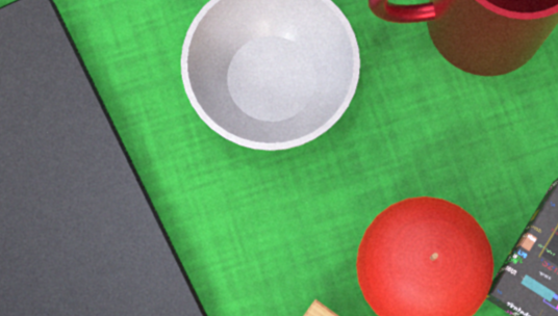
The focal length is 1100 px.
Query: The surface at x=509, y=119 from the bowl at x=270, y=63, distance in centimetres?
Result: 13.3
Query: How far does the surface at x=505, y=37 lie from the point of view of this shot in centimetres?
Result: 53.0
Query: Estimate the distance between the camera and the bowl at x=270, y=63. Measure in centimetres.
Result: 59.5
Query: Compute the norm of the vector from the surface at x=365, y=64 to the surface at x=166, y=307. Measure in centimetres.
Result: 16.8
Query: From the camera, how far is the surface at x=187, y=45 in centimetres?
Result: 56.6
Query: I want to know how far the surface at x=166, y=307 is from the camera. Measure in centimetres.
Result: 56.2
